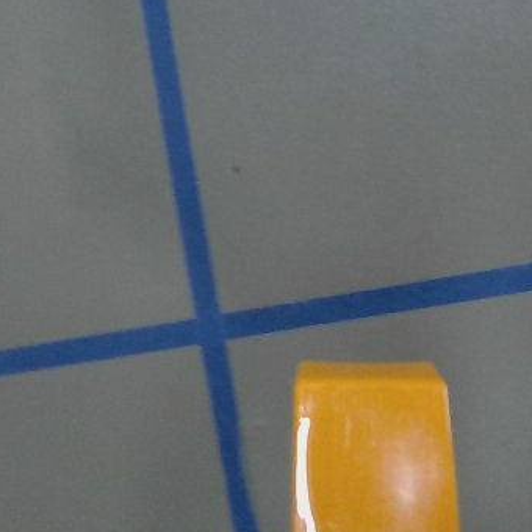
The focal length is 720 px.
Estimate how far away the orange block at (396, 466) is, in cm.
13.9
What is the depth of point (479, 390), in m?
0.262
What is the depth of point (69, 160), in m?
0.281
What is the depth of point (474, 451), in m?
0.262
